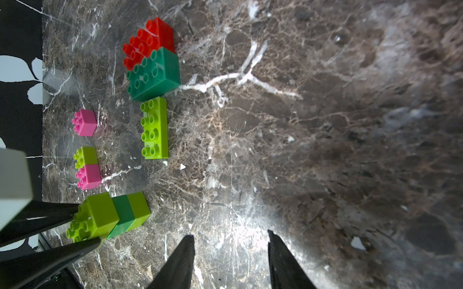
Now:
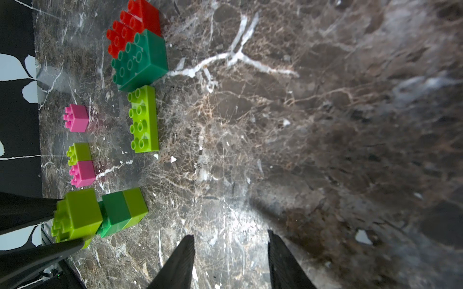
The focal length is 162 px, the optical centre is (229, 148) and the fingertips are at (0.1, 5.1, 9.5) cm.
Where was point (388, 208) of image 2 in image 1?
[380, 218]
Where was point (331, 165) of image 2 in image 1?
[330, 178]
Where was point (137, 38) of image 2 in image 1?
[154, 55]
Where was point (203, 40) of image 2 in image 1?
[215, 60]
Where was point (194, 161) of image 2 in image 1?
[203, 169]
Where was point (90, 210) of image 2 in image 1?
[109, 211]
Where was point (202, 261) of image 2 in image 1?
[208, 264]
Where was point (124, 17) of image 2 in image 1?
[141, 35]
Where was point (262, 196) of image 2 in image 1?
[267, 204]
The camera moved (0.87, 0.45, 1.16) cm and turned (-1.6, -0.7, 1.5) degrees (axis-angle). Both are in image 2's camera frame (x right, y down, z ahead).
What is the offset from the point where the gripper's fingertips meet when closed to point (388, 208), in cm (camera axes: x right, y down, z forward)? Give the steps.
Match in image 1: (380, 218)
Lens distortion: small
Without the rotation = (380, 218) rotated by (1.6, 0.7, -1.5) degrees = (384, 209)
Parallax in x = 384 - 388 = -4 px, too small to triangulate
Estimated depth ≈ 7.7 cm
Right of the camera ≈ 7.6 cm
Down from the camera ≈ 2.6 cm
Offset = (right, down, depth) - fingertips = (7.6, 2.6, 7.7) - (0.1, 5.1, 9.5) = (7.5, -2.5, -1.8) cm
Between the fingers? no
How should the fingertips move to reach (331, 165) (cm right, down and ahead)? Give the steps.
Match in image 1: (330, 178)
Lens distortion: small
Without the rotation = (330, 178) rotated by (1.6, 0.7, -1.5) degrees = (333, 171)
Parallax in y = 171 - 165 = 6 px, too small to triangulate
Estimated depth ≈ 8.9 cm
Right of the camera = (x - centre x) · depth / focal length = (331 - 229) · 8.9 / 162 = 5.6 cm
Down from the camera = (y - centre y) · depth / focal length = (165 - 148) · 8.9 / 162 = 0.9 cm
Offset = (right, down, depth) - fingertips = (5.6, 0.9, 8.9) - (0.1, 5.1, 9.5) = (5.5, -4.2, -0.6) cm
Between the fingers? no
